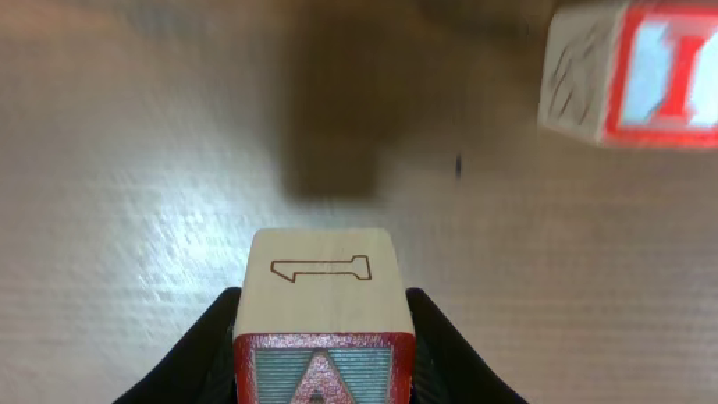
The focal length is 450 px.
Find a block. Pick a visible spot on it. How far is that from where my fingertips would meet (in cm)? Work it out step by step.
Where the fingertips would meet: pixel (316, 313), depth ≈ 9.5 cm
Block: pixel (324, 339), depth ≈ 7.5 cm
Ahead = object depth - fingertip depth = 7.5 - 9.5 = -2.0 cm
Right of the fingertips ≈ 0.2 cm
Down from the fingertips ≈ -0.3 cm
Straight-line distance = √(ahead² + right² + down²) = √((-2.0)² + 0.2² + (-0.3)²) = 2.0 cm
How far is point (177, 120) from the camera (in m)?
0.129
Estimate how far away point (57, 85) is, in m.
0.126
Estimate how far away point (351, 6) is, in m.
0.122
